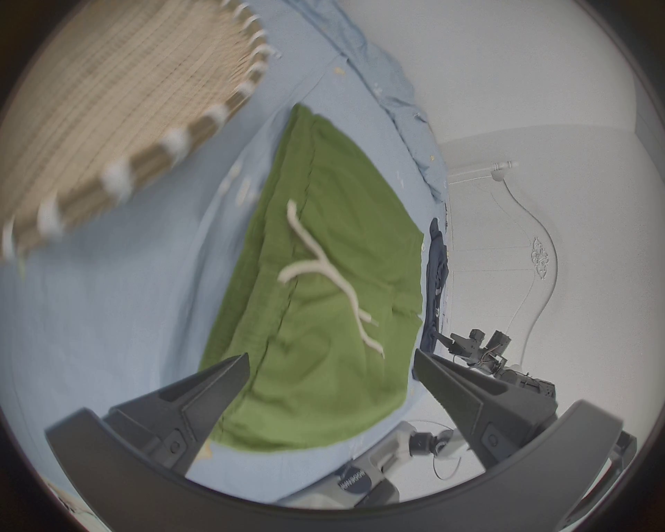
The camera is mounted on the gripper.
Q1. Which object has the greater depth, the spot at (371, 121) or the spot at (240, 191)?
A1. The spot at (371, 121).

Q2. Which is at less depth: the spot at (378, 349) or the spot at (448, 223)?
A2. The spot at (378, 349).

Q3. For my depth test, please say which of the spot at (210, 262) and the spot at (278, 127) is the farther object.
A3. The spot at (278, 127).

Q4. If I'm looking through this camera, how far away is the spot at (229, 257) in cm?
A4. Around 13.5 centimeters.

Q5. Taking depth into account, what's the distance between the spot at (278, 127) and the spot at (378, 349) in cm?
A5. Around 33.9 centimeters.

Q6. How far off is the spot at (371, 121) from the spot at (229, 257) in cm?
A6. Around 43.3 centimeters.

